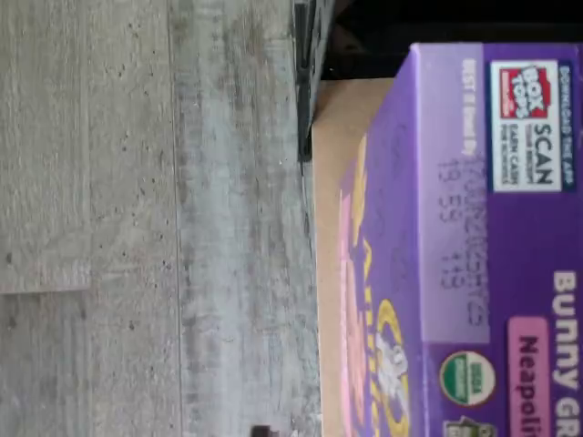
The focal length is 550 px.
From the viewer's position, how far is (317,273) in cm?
30.5

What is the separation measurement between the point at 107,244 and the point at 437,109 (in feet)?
1.010

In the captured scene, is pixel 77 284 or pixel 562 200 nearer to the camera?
pixel 562 200

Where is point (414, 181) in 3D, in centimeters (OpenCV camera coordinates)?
(2.2, -0.9, 10.6)

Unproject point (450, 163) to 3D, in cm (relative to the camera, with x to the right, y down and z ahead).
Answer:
(2.8, -1.2, 10.4)

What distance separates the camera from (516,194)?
10.2 cm

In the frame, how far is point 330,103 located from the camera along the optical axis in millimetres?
309

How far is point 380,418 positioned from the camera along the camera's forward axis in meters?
0.150

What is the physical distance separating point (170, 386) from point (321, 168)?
0.583 ft

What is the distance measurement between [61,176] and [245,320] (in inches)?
6.17

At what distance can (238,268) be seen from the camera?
37.3 cm

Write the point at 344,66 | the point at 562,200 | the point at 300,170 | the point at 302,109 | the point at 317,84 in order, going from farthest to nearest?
the point at 300,170, the point at 302,109, the point at 344,66, the point at 317,84, the point at 562,200

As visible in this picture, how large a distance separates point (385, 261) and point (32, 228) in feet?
1.004

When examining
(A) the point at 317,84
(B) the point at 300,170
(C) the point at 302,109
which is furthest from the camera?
(B) the point at 300,170

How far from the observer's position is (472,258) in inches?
4.03

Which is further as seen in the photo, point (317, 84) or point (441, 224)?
point (317, 84)

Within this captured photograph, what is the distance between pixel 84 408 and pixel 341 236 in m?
0.218

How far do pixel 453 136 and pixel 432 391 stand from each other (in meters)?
0.048

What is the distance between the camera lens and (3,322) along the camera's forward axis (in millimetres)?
361

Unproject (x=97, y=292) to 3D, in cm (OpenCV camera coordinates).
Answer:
(-13.4, 4.2, 36.6)

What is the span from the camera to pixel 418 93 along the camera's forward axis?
0.105 metres

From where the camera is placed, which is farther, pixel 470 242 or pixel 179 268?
pixel 179 268

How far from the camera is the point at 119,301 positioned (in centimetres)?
36.6
